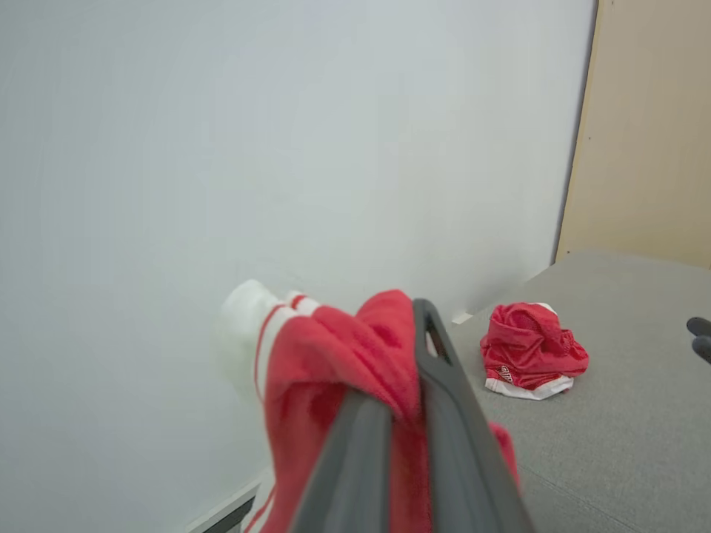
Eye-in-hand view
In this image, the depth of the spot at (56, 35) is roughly 0.40m.
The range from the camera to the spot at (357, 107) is 0.69m.
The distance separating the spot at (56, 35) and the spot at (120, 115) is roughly 0.09m.
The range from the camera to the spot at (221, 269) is 0.58m.
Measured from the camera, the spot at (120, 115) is 0.46m away.
